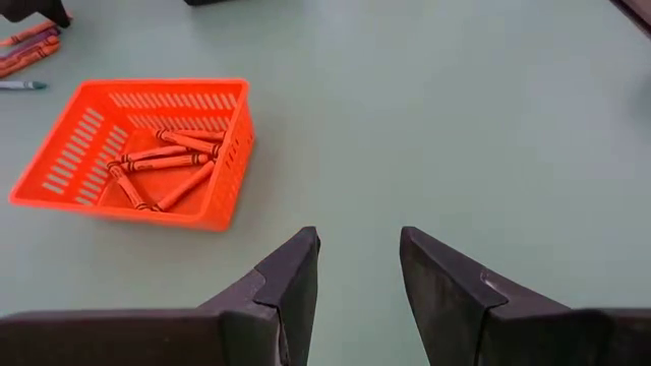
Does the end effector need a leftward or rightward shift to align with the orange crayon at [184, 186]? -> left
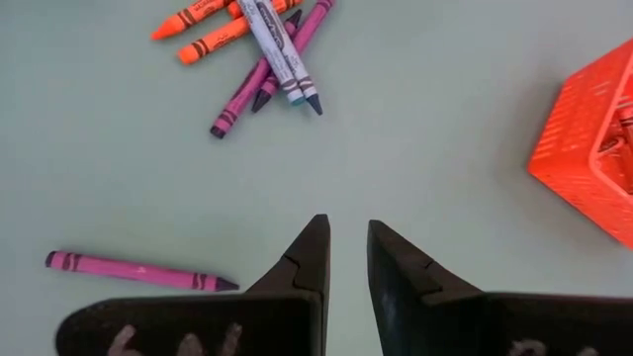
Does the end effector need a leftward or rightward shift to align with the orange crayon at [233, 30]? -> left
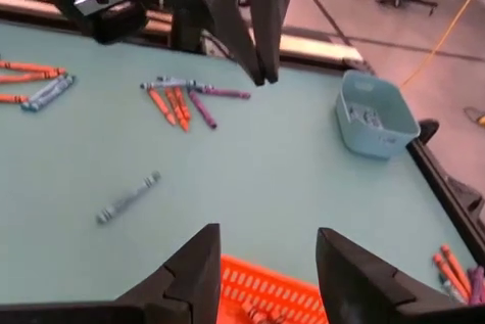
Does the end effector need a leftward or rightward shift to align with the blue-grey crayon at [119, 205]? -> left
